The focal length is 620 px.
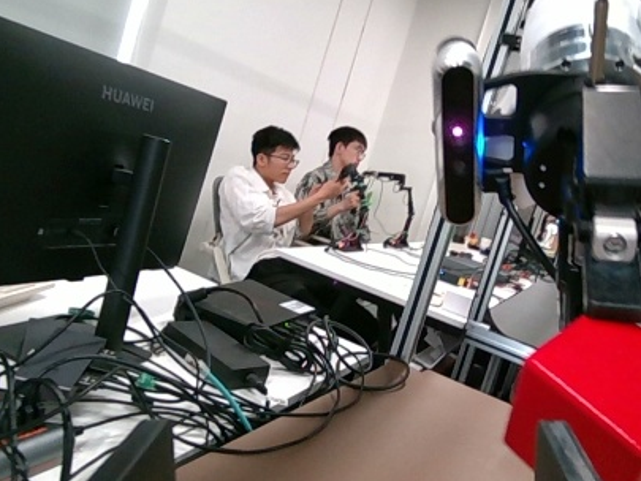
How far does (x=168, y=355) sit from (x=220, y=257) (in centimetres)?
189.6

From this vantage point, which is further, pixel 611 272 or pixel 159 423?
pixel 611 272

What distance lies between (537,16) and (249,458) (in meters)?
0.602

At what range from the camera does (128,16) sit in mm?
2804

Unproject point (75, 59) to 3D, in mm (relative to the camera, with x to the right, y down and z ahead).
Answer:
(-312, -234, 811)

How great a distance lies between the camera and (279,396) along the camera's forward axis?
98.6cm

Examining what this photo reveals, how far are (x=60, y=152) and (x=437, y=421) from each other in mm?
710

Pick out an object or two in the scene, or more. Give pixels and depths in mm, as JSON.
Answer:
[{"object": "red block", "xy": [611, 397], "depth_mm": 239}]

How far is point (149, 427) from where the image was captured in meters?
0.151

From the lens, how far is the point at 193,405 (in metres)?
0.860

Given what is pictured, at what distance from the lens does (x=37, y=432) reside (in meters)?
0.677

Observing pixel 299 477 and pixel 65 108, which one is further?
pixel 65 108

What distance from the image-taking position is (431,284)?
1.293 metres

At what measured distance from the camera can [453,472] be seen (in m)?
0.877

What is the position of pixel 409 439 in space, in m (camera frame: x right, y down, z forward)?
(0.137, 0.301, 0.944)

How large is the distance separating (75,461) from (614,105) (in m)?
0.627

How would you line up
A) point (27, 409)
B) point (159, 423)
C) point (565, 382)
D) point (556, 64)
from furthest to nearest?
point (27, 409) → point (556, 64) → point (565, 382) → point (159, 423)

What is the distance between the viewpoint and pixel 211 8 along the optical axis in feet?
10.421
